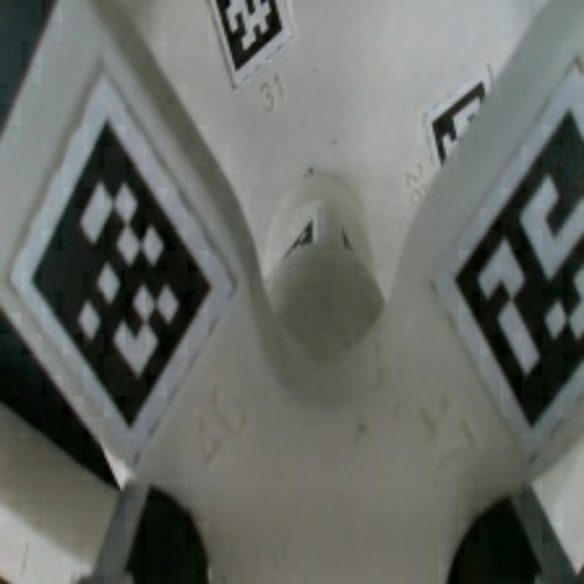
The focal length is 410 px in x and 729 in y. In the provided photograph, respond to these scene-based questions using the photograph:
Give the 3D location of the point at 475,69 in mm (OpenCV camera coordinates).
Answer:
(58, -40, 134)

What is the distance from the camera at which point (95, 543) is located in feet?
0.609

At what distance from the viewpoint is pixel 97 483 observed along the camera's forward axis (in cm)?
19.9

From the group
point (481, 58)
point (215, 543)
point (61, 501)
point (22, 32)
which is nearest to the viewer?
point (215, 543)

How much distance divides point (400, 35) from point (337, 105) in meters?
0.023

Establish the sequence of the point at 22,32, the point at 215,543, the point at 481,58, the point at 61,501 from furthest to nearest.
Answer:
the point at 61,501 > the point at 22,32 > the point at 481,58 > the point at 215,543

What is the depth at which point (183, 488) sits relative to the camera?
0.063 meters

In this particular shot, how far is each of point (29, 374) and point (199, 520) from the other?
0.566ft

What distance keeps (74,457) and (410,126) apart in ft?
0.584

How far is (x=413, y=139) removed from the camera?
141 mm

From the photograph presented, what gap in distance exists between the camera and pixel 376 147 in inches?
5.59

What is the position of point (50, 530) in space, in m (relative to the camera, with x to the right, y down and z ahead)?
(-0.105, 0.059, 0.177)

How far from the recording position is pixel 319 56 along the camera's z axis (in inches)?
5.36

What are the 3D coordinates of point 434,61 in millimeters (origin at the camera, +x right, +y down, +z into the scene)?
(45, -41, 135)

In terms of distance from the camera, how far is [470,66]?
0.134 m

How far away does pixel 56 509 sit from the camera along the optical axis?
18.2 centimetres

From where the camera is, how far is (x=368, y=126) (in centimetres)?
14.1

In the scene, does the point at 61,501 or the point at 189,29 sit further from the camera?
the point at 61,501

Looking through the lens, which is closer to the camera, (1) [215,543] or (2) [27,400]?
(1) [215,543]

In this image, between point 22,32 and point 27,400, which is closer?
point 22,32

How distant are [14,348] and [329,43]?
0.545 ft

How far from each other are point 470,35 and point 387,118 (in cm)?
2.9
